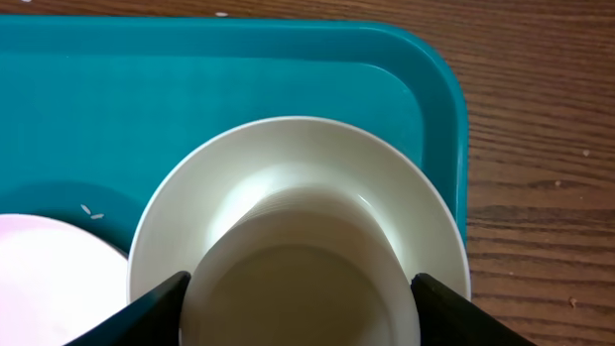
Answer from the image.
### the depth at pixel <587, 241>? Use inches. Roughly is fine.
6 in

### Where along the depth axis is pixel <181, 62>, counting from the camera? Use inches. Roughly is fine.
7 in

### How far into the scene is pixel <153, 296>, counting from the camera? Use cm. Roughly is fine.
7 cm

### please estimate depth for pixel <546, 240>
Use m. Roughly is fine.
0.15 m

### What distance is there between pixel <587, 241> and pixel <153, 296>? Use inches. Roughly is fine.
7 in

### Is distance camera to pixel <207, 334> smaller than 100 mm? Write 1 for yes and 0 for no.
1

